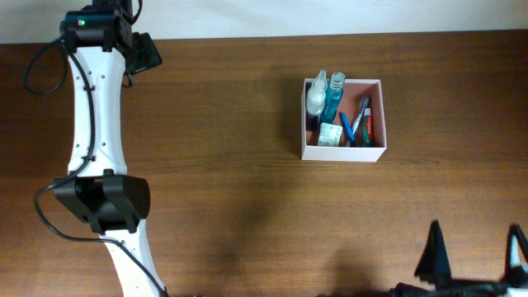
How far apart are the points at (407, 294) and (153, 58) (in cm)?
65.5
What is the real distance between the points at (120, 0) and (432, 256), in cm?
59.5
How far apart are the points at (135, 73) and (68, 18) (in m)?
0.200
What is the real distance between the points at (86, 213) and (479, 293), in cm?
51.0
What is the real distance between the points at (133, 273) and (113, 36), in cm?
36.9
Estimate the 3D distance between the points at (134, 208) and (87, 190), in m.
0.085
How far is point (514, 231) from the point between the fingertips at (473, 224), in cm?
4.8
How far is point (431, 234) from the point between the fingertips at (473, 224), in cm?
5.6
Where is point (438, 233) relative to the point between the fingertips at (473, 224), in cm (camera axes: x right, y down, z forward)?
-5.4, 0.7, -2.0
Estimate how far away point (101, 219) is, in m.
0.553
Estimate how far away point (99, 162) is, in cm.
49.3
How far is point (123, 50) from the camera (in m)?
0.554
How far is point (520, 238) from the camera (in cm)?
46.9
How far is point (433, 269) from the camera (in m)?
0.442
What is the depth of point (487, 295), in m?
0.423
